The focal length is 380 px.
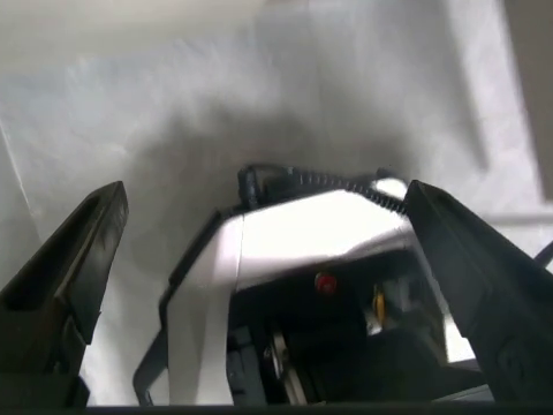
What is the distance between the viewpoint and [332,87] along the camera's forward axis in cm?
71.2

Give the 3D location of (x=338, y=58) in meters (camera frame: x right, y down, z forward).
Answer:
(0.110, -0.271, 0.704)

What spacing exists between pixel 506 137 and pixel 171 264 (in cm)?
71.9

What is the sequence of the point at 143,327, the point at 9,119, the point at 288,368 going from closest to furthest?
the point at 288,368 → the point at 9,119 → the point at 143,327

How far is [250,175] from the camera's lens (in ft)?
1.629

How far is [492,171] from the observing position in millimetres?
815

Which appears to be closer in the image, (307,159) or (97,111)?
(97,111)

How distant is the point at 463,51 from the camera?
2.462 ft

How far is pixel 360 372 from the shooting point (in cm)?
40.8

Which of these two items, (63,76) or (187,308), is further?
(63,76)

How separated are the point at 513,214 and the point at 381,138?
1.140 feet

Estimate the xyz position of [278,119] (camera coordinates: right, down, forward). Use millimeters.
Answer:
(0, -162, 702)

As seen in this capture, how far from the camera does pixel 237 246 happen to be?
0.476 metres

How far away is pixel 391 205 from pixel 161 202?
0.405m

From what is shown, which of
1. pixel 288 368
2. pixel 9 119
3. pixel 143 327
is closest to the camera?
pixel 288 368

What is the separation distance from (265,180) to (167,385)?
0.336 m

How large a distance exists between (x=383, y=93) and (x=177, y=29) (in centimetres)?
40.5

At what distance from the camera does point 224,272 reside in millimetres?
480

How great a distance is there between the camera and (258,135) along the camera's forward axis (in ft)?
2.299

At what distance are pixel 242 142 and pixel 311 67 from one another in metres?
0.184

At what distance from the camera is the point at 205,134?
0.679 meters

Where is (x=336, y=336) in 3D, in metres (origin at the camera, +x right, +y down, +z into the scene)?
(0.082, 0.178, 0.528)

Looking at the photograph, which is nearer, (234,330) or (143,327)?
(234,330)
